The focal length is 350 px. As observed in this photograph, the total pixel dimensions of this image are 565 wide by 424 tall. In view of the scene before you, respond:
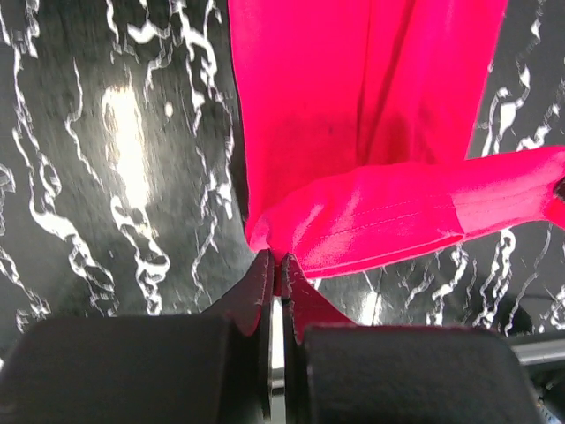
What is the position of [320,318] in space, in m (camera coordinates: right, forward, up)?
(0.008, 0.079, -0.024)

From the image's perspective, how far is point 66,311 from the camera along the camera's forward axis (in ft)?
0.934

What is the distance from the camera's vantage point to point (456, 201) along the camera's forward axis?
0.163m

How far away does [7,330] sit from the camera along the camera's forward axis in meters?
0.283

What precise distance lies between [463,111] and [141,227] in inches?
10.54

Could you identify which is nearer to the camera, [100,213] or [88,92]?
[88,92]

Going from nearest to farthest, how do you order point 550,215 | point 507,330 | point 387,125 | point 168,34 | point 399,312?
point 550,215
point 168,34
point 387,125
point 399,312
point 507,330

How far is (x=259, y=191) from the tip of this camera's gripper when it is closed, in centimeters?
11.8

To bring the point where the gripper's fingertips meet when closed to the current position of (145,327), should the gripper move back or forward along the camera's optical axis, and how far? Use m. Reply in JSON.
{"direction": "back", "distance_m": 0.115}

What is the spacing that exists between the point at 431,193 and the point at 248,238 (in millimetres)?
160

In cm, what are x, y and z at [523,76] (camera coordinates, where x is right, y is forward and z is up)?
(19.0, 27.0, 11.0)

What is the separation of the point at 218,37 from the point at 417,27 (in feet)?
0.431

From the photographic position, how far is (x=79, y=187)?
0.245 metres

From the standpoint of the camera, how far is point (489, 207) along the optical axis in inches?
6.74

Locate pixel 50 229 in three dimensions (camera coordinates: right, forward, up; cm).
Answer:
(-17.4, 25.4, -1.0)

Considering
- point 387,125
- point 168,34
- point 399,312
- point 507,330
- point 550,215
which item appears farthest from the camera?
point 507,330

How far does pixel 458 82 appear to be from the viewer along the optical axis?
10.19 inches

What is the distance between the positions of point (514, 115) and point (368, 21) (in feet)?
0.505

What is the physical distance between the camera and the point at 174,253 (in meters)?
0.280

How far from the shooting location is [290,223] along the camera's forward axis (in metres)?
0.148

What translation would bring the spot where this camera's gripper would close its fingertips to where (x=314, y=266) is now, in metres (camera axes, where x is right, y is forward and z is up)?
(0.016, 0.006, -0.004)

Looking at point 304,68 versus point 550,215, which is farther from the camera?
point 304,68

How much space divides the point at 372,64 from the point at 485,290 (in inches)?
10.64

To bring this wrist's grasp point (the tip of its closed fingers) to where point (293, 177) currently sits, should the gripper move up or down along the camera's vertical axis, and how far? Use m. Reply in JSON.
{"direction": "up", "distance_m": 0.048}

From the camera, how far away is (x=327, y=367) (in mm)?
32

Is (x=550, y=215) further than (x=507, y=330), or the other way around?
(x=507, y=330)

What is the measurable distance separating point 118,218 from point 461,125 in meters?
0.277
